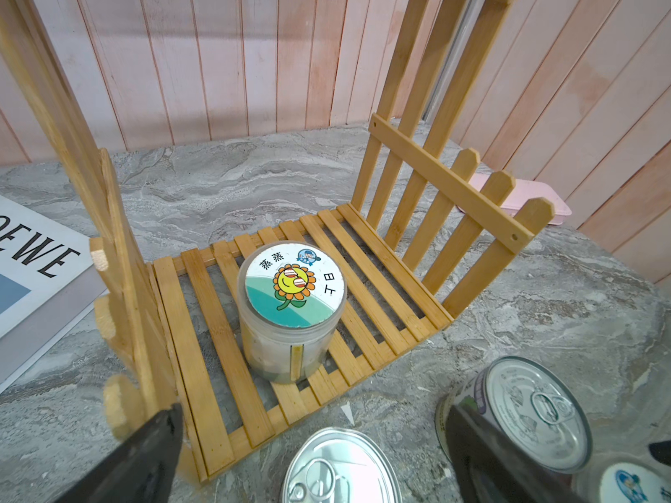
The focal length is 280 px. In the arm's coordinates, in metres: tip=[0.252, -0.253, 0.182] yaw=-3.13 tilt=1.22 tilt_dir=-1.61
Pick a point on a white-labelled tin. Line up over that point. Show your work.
White-labelled tin: pixel (515, 393)
Spot straight below the gripper: (290, 471)
Offset right in the image ~ 0.163 m
Offset up in the image ~ 0.044 m
Image right, in the arm's axes = (cos(yaw), sin(yaw)) = (cos(-3.13), sin(-3.13)) = (-1.000, -0.012)
Image up, in the arm's axes = (-sin(yaw), cos(yaw)) = (0.012, -1.000)
Move = offset right * image right + offset up * image up = 0.163 * (-1.000, -0.012) + 0.044 * (0.012, -1.000) = (-0.162, -0.046) m
Goal = tip + move = (0.252, -0.253) + (-0.162, -0.046) = (0.090, -0.299) m
Length of the move = sqrt((-0.162)**2 + (-0.046)**2) = 0.168 m
Already lined up (within 0.02 m)? 0.168 >= 0.02, so no
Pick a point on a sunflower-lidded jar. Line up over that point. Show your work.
Sunflower-lidded jar: pixel (292, 285)
Spot straight below the gripper: (290, 471)
Offset right in the image ~ -0.008 m
Offset up in the image ~ 0.097 m
Image right, in the arm's axes = (cos(yaw), sin(yaw)) = (cos(-3.13), sin(-3.13)) = (-1.000, -0.012)
Image up, in the arm's axes = (-sin(yaw), cos(yaw)) = (0.012, -1.000)
Move = offset right * image right + offset up * image up = -0.008 * (-1.000, -0.012) + 0.097 * (0.012, -1.000) = (0.009, -0.097) m
Goal = tip + move = (0.252, -0.253) + (0.009, -0.097) = (0.261, -0.350) m
Length of the move = sqrt(0.009**2 + (-0.097)**2) = 0.097 m
Already lined up (within 0.02 m)? 0.097 >= 0.02, so no
